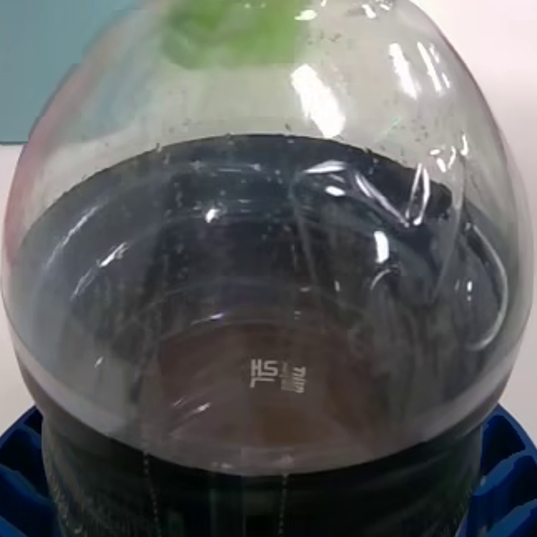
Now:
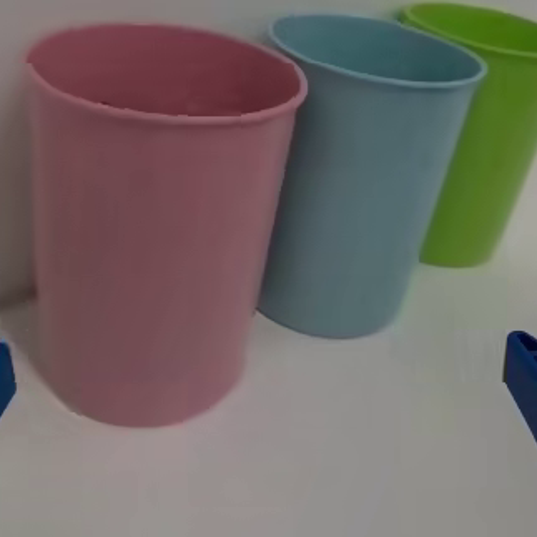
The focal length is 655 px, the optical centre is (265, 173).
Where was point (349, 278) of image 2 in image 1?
[15, 37]
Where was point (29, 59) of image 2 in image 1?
out of view
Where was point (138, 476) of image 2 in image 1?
out of view
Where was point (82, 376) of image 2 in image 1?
out of view
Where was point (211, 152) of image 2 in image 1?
out of view
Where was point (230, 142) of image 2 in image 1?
out of view
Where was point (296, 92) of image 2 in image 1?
out of view
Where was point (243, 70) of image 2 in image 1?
out of view
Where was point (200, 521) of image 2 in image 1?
out of view
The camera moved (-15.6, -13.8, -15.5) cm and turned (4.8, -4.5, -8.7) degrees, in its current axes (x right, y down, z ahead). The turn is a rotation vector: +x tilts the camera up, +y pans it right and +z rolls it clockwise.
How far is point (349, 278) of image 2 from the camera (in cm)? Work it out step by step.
Same point in image 1: (15, 37)
Lens distortion: small
Corrected for the turn = (15, 37) rotated by (-4.8, 4.5, 8.7) degrees = (94, 65)
Shift in x = 94 - 349 = -255 px
Pixels from centre = 94 - 265 = -171 px
Depth = (focal length · move right - pixels from centre · move ahead) / shift = (655 · (-15.6) - (-171) · (-15.5)) / (-255) = (-10218 - 2650.5) / (-255) = -12868.5 / (-255) = 50.5 cm
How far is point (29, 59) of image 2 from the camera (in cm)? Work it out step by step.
Same point in image 1: out of view, so can't triangulate
Depth ≈ 36.4 cm
